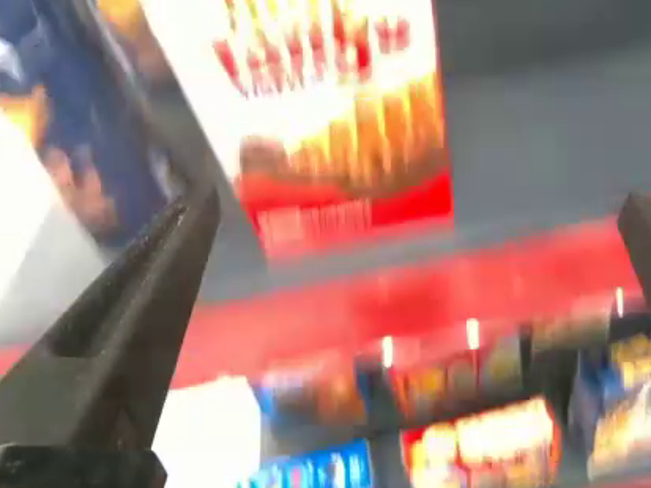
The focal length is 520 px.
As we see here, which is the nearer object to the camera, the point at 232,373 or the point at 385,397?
the point at 232,373

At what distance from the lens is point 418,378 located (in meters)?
0.546

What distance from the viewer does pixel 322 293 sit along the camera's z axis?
0.238 meters

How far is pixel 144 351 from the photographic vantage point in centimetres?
9.1

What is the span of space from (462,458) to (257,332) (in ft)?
1.021

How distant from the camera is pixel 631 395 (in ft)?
1.342

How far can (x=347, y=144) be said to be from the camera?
0.214 m

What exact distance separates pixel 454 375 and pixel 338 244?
1.170 ft

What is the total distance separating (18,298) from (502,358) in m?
0.446

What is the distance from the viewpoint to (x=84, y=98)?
239 millimetres

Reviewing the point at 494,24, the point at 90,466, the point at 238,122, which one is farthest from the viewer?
the point at 494,24

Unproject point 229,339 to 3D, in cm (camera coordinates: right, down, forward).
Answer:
(-4.5, 4.6, 25.3)

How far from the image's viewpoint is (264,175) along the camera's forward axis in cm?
22.6

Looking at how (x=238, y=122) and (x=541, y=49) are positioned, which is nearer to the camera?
(x=238, y=122)

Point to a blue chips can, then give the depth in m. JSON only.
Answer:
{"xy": [48, 88], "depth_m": 0.234}

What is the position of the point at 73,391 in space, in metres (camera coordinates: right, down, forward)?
(-0.035, 0.021, 0.076)

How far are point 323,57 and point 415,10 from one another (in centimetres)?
3.6

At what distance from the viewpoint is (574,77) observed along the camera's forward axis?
0.968 ft
